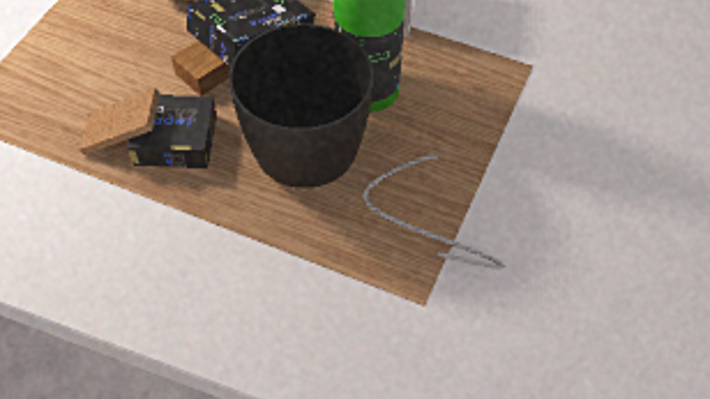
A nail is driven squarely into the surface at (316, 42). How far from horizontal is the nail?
3 degrees

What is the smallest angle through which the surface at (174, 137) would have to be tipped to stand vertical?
88 degrees

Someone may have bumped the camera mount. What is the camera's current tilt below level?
55 degrees

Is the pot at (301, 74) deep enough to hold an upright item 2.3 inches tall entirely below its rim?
yep

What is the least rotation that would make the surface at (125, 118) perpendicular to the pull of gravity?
30 degrees

